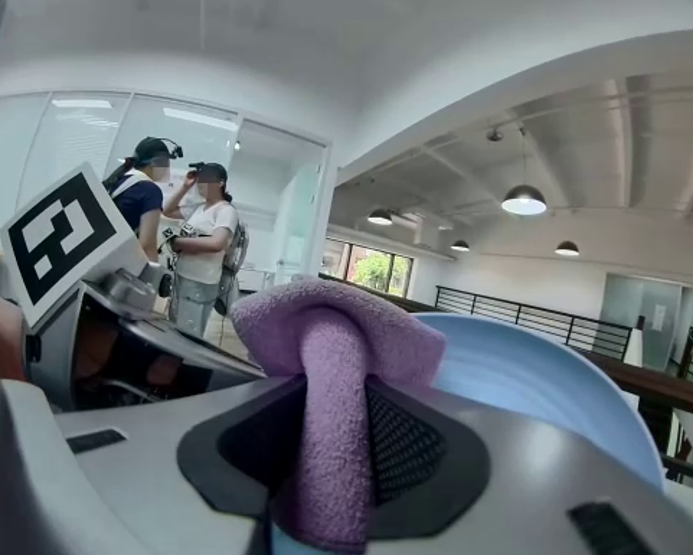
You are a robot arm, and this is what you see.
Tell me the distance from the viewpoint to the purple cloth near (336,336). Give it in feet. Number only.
0.3
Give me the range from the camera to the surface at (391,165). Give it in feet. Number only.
13.9
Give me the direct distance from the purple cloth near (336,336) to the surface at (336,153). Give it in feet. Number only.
8.5
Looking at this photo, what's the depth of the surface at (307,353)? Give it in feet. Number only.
0.3
